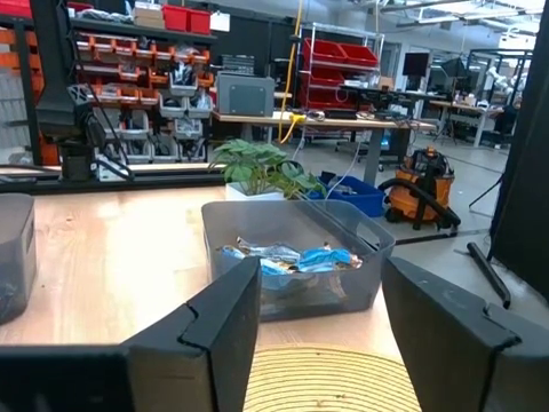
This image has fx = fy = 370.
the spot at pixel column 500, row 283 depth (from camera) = 1.99 metres.
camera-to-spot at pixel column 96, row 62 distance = 2.06 metres.
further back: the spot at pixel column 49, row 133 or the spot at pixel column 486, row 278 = The spot at pixel column 486, row 278.
